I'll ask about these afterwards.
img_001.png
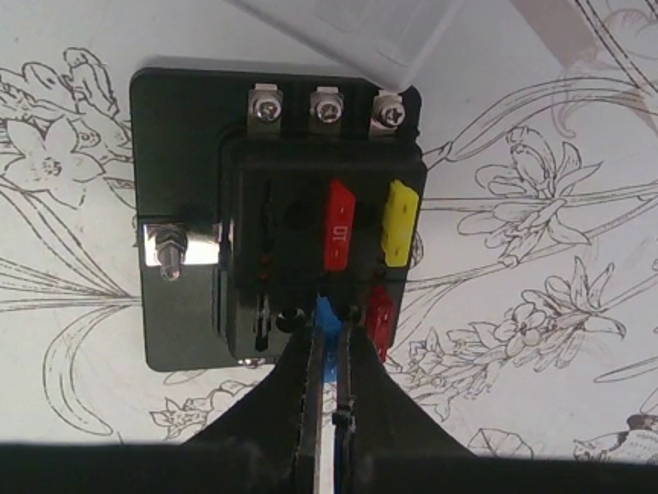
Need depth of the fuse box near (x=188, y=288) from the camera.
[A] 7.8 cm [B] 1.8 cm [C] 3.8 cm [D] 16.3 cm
D
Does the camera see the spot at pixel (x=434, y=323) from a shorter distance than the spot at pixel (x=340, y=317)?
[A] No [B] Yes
A
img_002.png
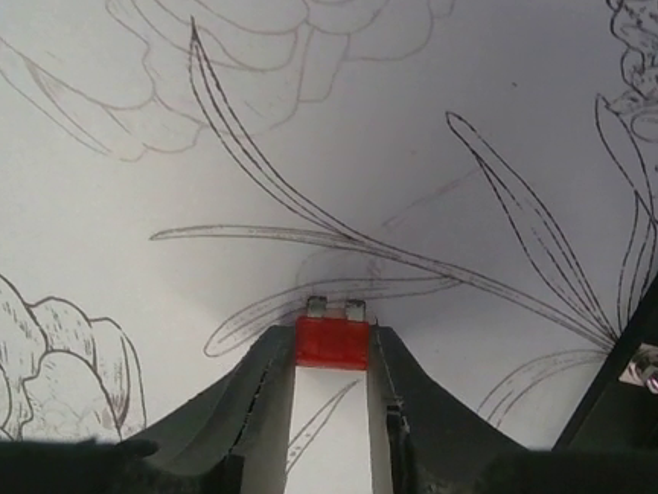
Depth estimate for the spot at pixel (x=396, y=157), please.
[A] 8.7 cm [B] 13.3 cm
B
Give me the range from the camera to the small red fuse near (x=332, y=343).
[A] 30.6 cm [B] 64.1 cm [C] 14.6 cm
C
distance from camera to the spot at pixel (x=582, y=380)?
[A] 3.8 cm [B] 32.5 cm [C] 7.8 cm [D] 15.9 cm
D
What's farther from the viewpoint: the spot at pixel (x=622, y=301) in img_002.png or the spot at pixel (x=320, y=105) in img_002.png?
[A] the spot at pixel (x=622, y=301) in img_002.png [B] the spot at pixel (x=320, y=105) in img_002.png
A
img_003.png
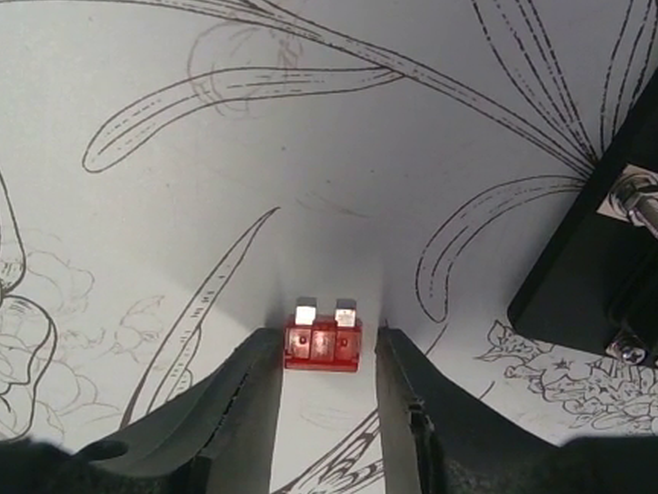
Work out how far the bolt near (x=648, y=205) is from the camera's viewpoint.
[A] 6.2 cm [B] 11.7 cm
B
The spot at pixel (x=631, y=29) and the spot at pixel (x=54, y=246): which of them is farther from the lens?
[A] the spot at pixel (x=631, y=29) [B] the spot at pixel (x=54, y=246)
B
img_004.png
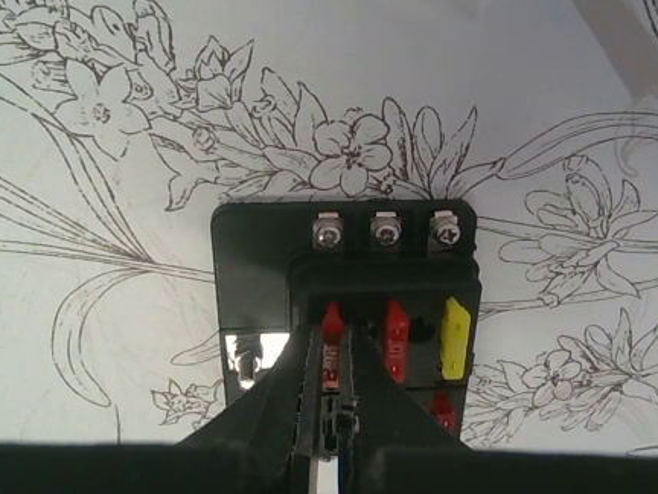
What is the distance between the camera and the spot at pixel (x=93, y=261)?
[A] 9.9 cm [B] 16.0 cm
B
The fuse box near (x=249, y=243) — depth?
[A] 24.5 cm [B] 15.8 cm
B
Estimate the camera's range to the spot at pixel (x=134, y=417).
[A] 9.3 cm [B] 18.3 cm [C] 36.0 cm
B
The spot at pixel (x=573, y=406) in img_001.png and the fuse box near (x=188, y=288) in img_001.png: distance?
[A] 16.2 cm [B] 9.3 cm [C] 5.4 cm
A
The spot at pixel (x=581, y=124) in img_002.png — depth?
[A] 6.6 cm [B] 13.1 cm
B
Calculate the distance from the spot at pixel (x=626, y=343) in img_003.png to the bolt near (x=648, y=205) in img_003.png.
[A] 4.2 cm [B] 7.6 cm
A
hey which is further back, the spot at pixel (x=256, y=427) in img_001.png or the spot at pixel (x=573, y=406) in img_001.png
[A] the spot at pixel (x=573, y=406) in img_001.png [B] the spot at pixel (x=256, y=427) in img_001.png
A
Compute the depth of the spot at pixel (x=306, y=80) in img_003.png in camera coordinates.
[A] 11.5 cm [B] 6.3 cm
A
